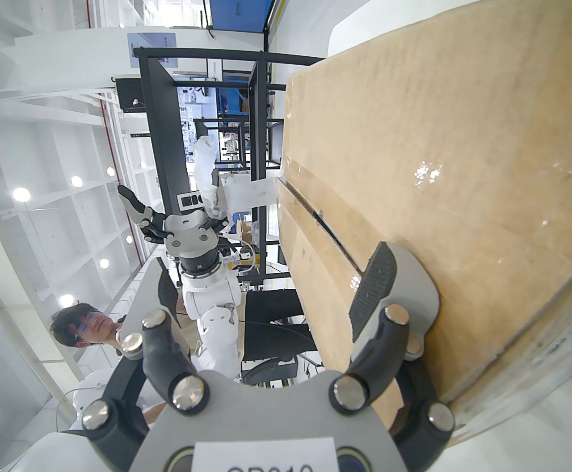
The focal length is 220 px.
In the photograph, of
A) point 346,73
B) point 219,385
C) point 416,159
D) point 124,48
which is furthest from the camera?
point 124,48

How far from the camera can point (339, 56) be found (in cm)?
13.2

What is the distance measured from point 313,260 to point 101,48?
4.25 m

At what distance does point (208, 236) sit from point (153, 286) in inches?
8.79

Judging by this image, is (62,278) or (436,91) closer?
(436,91)

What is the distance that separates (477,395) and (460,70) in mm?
104

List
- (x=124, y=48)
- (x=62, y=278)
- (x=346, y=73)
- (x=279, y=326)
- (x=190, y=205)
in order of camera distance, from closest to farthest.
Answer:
(x=346, y=73) → (x=190, y=205) → (x=279, y=326) → (x=124, y=48) → (x=62, y=278)

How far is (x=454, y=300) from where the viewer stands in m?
0.07

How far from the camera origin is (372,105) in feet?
0.35

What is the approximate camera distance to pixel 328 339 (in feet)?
0.60

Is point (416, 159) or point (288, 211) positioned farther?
point (288, 211)

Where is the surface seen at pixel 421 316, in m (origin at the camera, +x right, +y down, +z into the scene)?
(0.049, 0.027, 0.075)

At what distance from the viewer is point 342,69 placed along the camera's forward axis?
131 mm

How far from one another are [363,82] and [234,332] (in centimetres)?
42.3

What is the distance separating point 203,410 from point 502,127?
107mm

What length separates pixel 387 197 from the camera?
4.05 inches

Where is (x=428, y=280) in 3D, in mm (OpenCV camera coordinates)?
(54, 16, 78)

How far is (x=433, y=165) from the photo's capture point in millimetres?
76

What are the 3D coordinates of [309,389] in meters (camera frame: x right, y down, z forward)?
(0.008, 0.042, 0.060)

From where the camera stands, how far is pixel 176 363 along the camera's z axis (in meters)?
0.07

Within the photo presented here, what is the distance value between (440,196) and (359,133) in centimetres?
6.6

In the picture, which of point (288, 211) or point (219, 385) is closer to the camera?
point (219, 385)

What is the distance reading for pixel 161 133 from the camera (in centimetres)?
65.1
